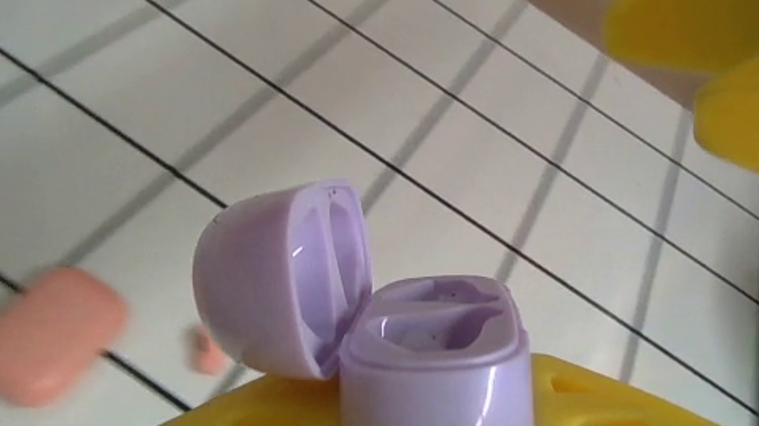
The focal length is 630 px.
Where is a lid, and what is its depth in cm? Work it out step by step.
Location: (282, 274)
Edges: (272, 194), (293, 377)
Size in pixels = sqrt((293 - 272)^2 + (377 - 194)^2) = 184 px
Actual size ≈ 2.2 cm
Distance = focal length * actual size / size in pixels = 630 * 2.2 / 184 = 7.5 cm
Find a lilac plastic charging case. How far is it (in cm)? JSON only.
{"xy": [430, 353], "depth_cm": 6.6}
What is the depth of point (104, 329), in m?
0.283
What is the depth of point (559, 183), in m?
0.491
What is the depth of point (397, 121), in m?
0.462
